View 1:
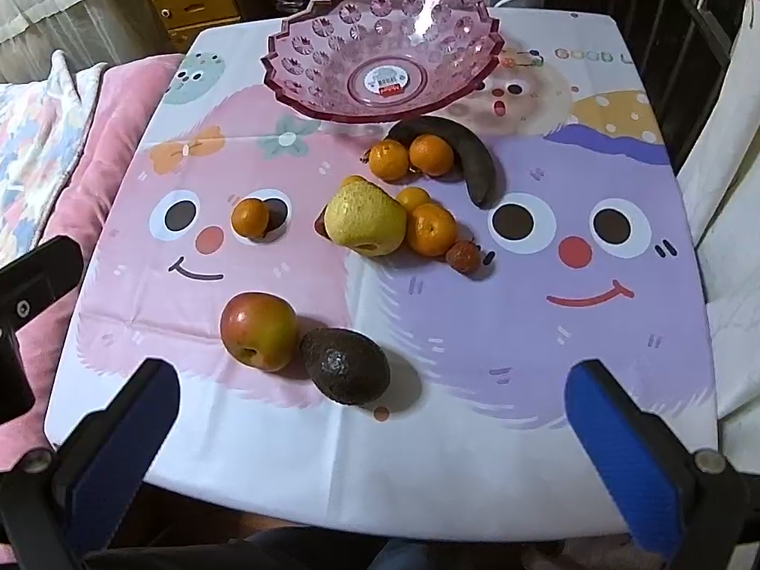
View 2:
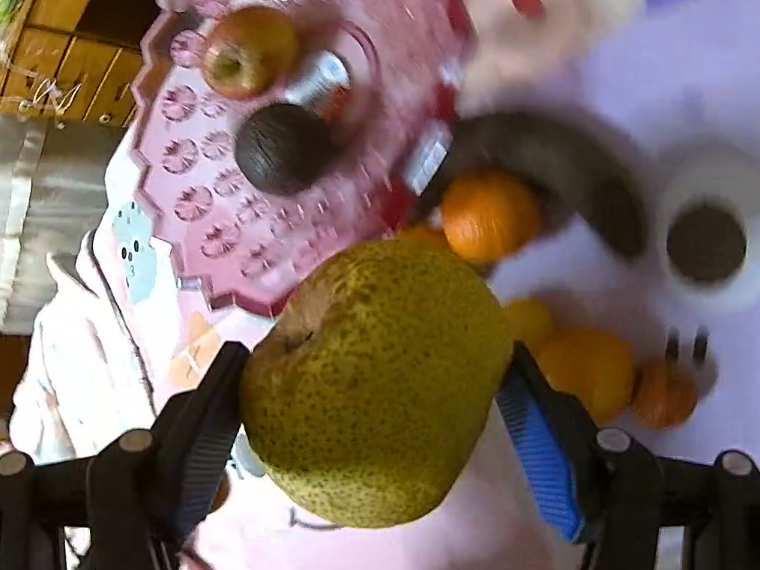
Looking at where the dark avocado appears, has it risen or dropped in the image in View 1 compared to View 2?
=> dropped
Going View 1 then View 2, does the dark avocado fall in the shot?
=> no
